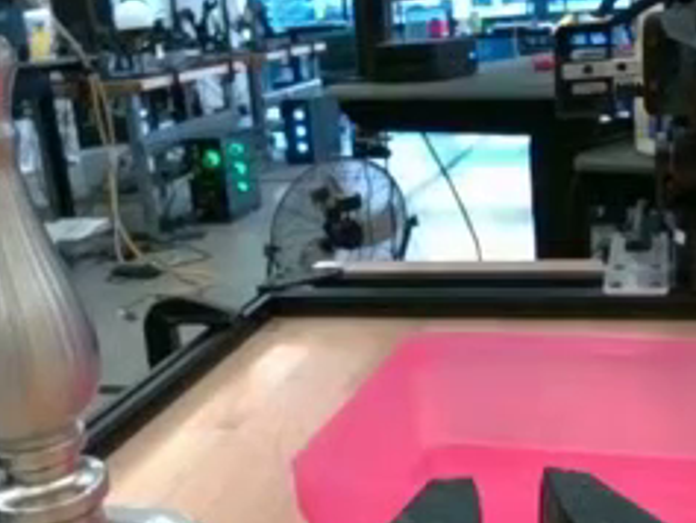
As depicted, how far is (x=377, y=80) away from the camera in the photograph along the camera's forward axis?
1344 mm

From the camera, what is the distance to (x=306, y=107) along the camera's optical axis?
4794mm

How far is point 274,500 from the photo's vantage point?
50.7 centimetres

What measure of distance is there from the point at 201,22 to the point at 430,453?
4.367 metres

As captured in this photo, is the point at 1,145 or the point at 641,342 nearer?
the point at 1,145

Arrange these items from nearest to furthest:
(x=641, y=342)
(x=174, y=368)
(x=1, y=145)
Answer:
1. (x=1, y=145)
2. (x=641, y=342)
3. (x=174, y=368)

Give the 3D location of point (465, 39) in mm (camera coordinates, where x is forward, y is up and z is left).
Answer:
(1341, 306, -166)

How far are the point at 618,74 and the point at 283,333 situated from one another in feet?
1.116

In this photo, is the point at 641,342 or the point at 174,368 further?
the point at 174,368

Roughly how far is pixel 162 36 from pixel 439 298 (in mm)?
4109

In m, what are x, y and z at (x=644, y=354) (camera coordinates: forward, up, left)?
(0.499, -0.050, -0.160)

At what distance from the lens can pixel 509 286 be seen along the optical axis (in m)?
0.814

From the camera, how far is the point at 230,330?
30.09 inches

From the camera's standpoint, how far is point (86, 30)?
14.991 ft

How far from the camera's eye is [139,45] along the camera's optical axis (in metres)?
4.655

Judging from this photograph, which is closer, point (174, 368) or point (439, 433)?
point (439, 433)

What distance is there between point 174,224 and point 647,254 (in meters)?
4.270

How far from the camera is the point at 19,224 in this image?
0.296m

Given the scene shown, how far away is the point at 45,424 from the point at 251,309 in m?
0.496

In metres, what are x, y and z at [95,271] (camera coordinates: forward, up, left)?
(4.277, -0.053, 1.102)

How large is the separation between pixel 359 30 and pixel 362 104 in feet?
0.324

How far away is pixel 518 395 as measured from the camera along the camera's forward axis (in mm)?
529

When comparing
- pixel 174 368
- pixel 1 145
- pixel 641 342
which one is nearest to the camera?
pixel 1 145
